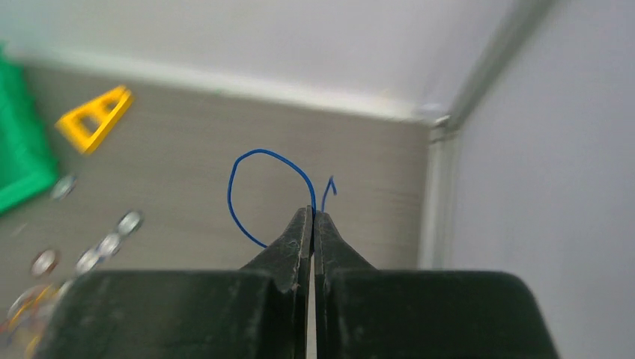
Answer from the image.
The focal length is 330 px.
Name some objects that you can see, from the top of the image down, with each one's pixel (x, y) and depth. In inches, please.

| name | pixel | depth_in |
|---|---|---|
| yellow plastic triangle | [106, 109] | 24.6 |
| green plastic bin | [28, 166] | 21.5 |
| small silver metal disc | [66, 184] | 22.8 |
| small silver metal disc | [132, 220] | 21.7 |
| small silver metal disc | [109, 246] | 21.1 |
| small silver metal disc | [90, 258] | 20.8 |
| small silver metal disc | [46, 261] | 20.9 |

